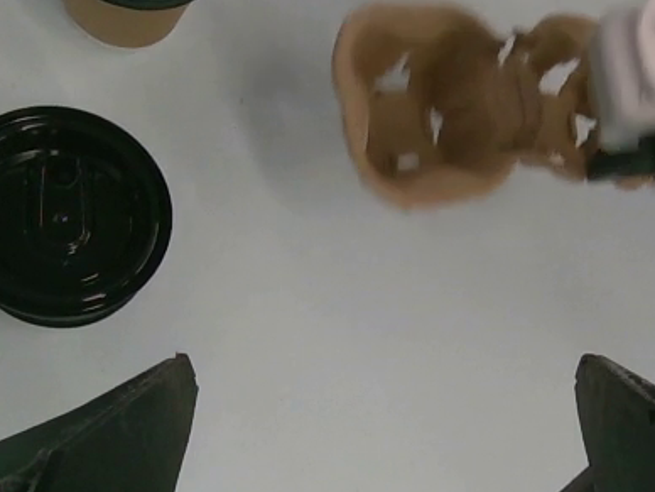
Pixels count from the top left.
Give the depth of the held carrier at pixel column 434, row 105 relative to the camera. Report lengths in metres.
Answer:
0.375 metres
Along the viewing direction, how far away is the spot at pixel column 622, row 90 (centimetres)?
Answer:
21.3 centimetres
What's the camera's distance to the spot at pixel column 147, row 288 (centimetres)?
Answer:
38.6 centimetres
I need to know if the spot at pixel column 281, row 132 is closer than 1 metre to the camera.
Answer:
yes
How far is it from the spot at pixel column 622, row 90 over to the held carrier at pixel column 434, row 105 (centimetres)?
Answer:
16.8 centimetres
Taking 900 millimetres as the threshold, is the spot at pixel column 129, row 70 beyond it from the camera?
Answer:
no
